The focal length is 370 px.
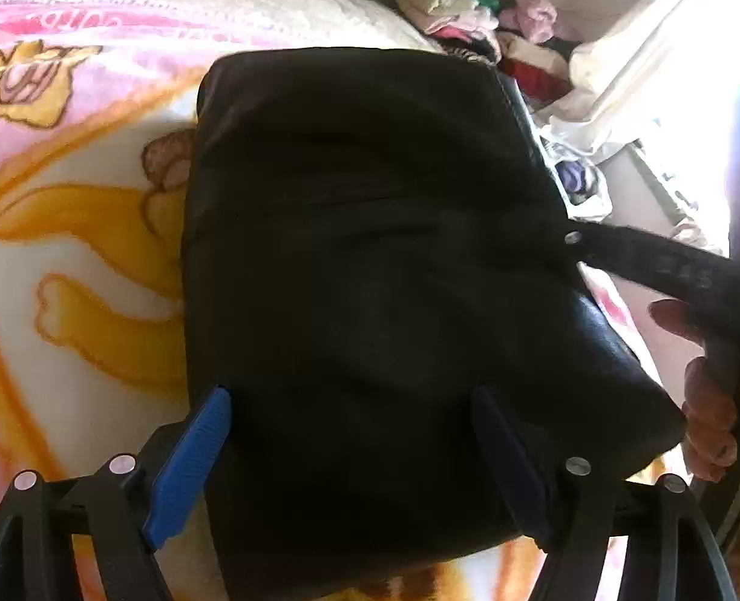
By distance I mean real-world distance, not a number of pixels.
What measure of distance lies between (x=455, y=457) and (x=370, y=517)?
3.3 centimetres

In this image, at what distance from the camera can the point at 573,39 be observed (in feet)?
4.264

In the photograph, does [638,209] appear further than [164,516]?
Yes

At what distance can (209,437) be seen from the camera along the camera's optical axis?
0.308ft

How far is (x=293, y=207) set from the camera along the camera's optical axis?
15.4 centimetres

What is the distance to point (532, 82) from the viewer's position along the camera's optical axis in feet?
4.557

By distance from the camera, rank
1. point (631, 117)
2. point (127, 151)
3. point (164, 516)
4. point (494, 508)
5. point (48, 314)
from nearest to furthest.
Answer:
point (164, 516), point (494, 508), point (48, 314), point (127, 151), point (631, 117)

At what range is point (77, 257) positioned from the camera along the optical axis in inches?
5.70

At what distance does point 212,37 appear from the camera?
34.1 cm

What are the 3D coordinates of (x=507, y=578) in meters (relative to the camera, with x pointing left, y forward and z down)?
(-0.082, 0.161, 0.161)

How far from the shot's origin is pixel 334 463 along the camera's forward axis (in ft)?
0.361

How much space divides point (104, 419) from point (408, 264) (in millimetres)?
140

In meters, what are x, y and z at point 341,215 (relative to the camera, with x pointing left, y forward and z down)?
(0.012, 0.152, -0.035)

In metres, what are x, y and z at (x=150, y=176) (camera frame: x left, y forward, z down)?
(0.137, 0.196, -0.078)

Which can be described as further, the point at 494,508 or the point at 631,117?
the point at 631,117

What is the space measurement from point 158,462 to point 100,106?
277mm

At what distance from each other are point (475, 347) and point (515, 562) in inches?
5.97

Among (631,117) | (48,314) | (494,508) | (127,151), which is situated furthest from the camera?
(631,117)

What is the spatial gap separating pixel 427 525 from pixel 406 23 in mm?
1560

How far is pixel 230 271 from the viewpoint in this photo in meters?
0.142

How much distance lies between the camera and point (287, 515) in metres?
0.104

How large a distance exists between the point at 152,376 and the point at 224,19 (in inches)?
20.82

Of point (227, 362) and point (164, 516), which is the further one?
point (227, 362)
